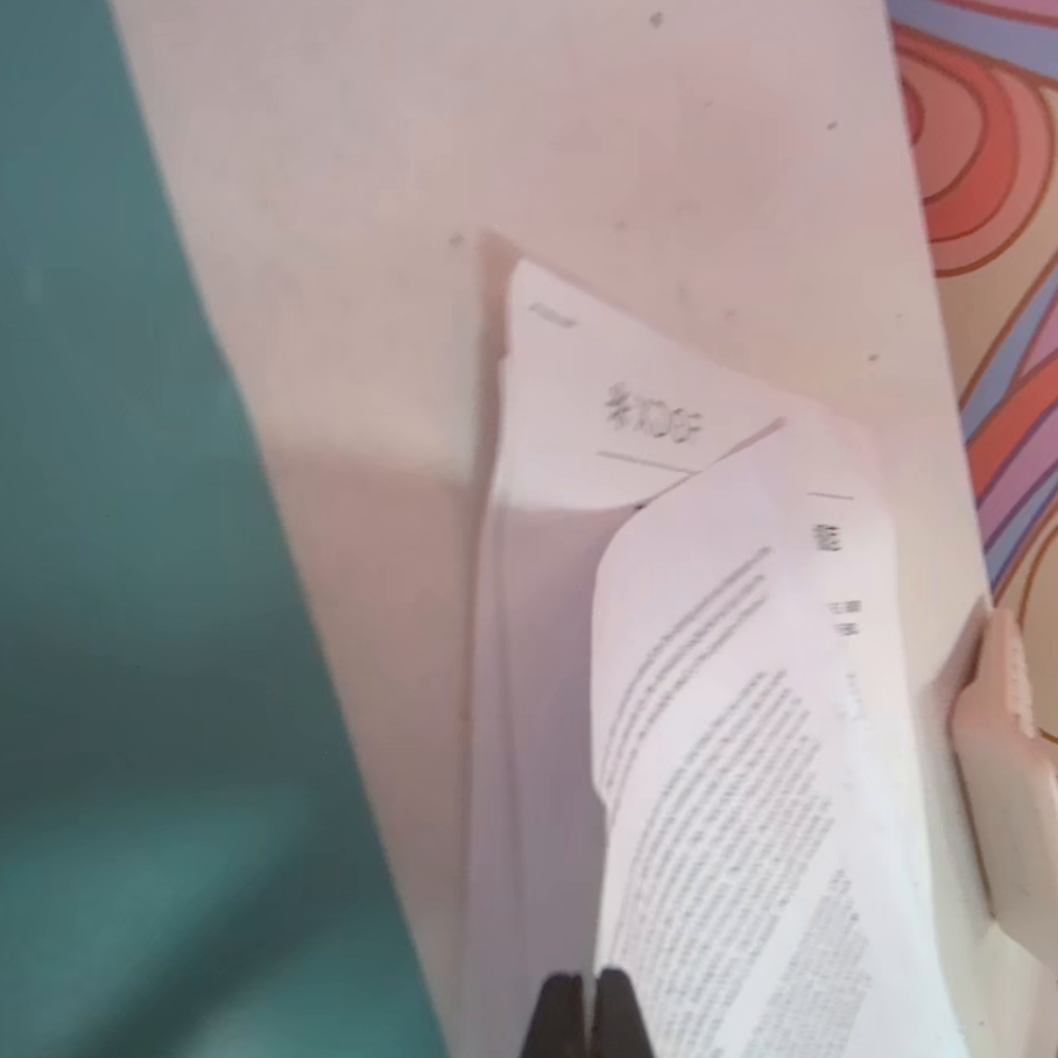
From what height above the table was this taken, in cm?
10.3

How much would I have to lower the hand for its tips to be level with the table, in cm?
3.7

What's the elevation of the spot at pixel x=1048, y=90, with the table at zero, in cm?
5.6

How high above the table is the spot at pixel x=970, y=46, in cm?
2.3

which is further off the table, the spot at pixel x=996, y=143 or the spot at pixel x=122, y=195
spot at pixel x=996, y=143

